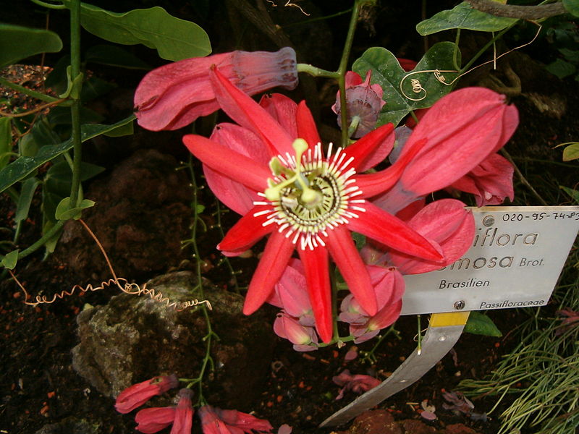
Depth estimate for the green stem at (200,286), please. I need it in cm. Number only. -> 48.3
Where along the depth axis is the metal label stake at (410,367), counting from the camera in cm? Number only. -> 45.0
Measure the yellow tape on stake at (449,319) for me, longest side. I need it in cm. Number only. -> 2.1
